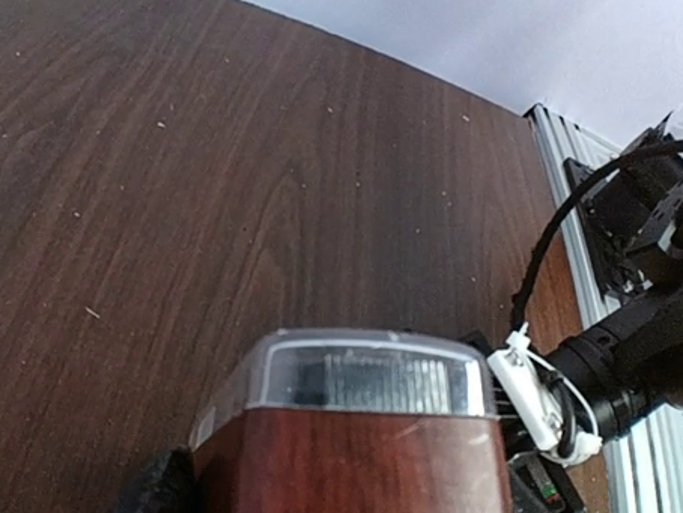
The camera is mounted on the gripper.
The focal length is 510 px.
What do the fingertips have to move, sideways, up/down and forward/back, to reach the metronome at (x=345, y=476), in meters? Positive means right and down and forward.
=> [0.002, -0.035, -0.025]
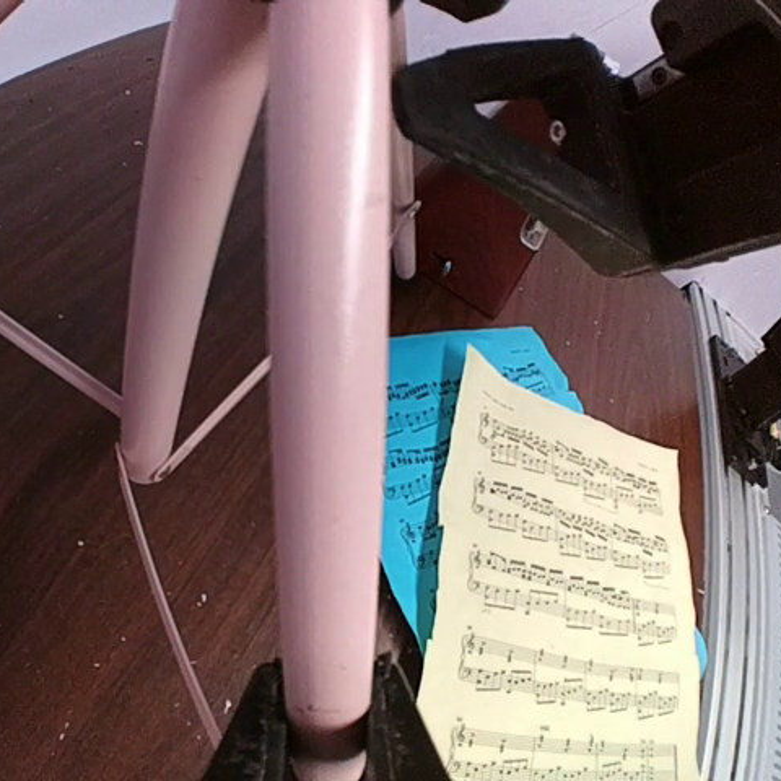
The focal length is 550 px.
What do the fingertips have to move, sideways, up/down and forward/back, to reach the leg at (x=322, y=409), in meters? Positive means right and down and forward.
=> [-0.001, -0.064, -0.014]
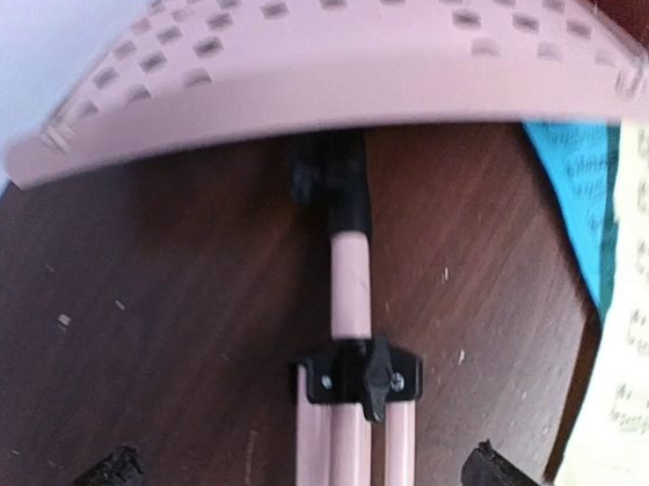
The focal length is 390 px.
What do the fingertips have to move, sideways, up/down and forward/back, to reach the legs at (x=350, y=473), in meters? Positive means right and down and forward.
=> [0.018, 0.044, 0.032]
